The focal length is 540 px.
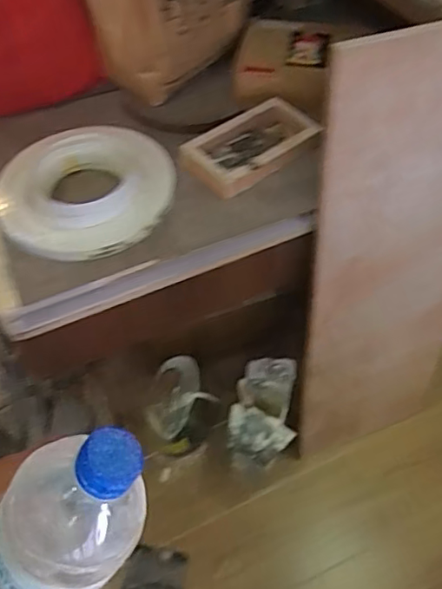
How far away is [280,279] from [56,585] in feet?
2.530

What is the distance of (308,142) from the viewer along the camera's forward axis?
907 millimetres

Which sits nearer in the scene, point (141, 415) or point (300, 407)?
point (300, 407)

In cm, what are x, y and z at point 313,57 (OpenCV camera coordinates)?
(18.1, -46.6, 100.9)

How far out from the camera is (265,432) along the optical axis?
1.242 meters

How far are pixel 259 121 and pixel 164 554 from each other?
39.44 inches

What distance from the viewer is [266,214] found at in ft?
2.715

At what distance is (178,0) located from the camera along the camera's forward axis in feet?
2.832

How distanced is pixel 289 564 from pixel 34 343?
2.535 ft

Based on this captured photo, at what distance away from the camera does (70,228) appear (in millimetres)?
789

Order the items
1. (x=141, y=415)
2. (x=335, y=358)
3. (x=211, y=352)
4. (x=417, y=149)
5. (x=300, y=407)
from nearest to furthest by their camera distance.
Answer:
(x=417, y=149)
(x=335, y=358)
(x=300, y=407)
(x=141, y=415)
(x=211, y=352)

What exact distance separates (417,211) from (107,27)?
622 mm

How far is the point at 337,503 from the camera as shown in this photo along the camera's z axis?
1.398 m

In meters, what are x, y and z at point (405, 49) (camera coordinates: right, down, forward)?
(0.250, -0.333, 0.697)

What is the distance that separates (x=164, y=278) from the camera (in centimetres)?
84.6

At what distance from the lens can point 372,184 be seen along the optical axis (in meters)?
0.839

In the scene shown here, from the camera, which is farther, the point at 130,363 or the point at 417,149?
the point at 130,363

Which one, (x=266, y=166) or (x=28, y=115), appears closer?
(x=266, y=166)

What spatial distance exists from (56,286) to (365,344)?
643 mm

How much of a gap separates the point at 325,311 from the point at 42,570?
0.796 metres

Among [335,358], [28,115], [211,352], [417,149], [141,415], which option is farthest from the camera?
[211,352]

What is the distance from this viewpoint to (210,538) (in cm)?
136.4

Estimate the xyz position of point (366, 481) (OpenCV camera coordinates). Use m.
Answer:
(0.366, 0.465, 1.432)
